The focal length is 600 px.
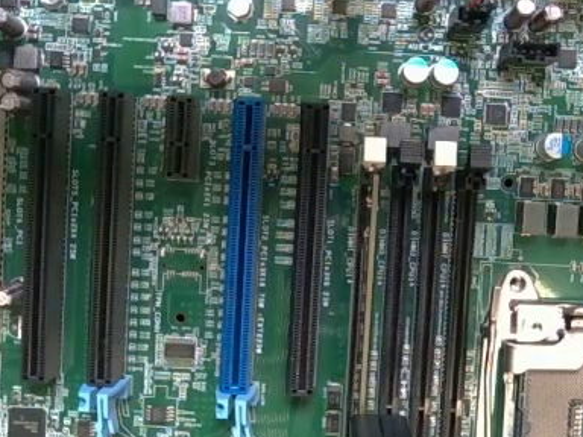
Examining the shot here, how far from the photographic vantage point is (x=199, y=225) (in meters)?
0.194

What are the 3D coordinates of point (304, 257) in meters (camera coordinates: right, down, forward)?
(0.004, 0.012, 0.182)

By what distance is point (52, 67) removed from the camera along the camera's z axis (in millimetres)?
193

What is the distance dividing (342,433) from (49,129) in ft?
0.433

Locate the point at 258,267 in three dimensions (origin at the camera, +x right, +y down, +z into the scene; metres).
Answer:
(-0.010, 0.016, 0.194)

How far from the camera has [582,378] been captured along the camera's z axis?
0.188m

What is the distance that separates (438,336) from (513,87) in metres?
0.084

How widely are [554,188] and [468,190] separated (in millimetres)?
32

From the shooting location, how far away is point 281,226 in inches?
7.60

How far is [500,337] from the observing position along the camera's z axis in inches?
7.42

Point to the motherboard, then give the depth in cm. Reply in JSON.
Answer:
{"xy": [199, 276], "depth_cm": 19.5}

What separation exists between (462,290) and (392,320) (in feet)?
0.079

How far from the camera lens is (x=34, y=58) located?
0.629 ft

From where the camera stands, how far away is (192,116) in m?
0.184

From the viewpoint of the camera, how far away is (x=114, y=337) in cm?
19.2
